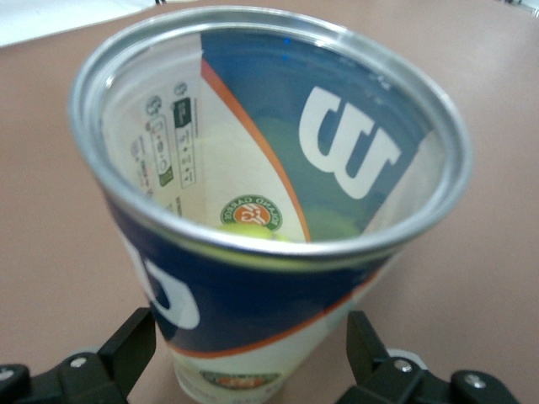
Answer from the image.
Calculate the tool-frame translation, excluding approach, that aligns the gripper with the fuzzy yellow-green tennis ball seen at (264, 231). right by 0.2 in, up by 1.7 in
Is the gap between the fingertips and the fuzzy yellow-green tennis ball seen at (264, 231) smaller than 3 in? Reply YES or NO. YES
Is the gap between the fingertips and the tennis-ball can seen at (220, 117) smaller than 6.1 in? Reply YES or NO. YES
